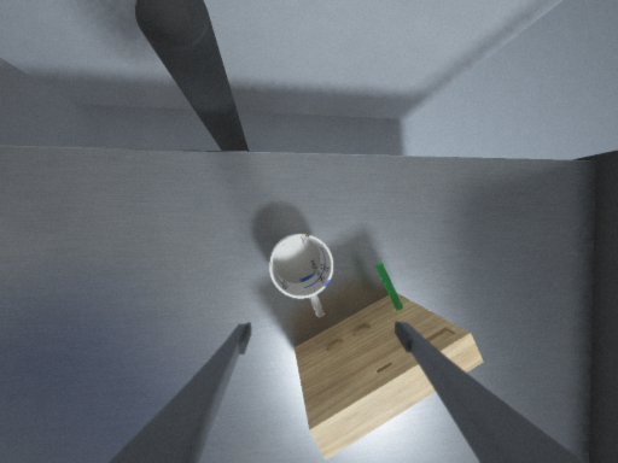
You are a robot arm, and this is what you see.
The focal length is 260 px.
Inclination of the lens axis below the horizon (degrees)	82°
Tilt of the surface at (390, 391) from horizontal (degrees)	0°
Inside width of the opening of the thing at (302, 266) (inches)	2.9 inches
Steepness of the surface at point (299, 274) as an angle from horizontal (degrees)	1°
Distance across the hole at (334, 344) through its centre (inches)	1.0 inches
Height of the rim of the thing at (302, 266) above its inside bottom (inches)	2.5 inches
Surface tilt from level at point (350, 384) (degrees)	90°
